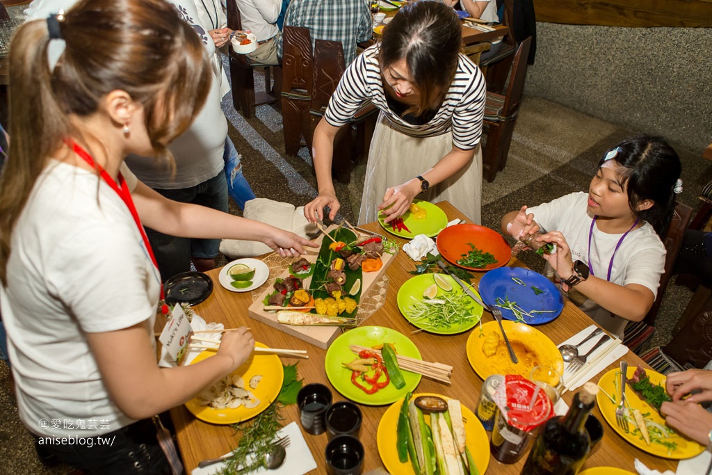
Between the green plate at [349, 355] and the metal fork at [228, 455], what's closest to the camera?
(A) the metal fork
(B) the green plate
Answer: A
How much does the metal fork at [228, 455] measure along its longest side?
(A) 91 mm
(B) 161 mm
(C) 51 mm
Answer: B
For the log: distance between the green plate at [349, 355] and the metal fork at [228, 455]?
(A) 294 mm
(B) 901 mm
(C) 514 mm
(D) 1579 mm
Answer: A
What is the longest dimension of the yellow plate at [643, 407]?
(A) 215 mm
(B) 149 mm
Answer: A
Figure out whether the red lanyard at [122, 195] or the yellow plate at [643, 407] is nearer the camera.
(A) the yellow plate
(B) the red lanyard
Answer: B
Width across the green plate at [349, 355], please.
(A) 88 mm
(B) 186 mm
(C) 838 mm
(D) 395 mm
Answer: B
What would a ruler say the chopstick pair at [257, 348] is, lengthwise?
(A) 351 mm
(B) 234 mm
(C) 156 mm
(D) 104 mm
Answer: B
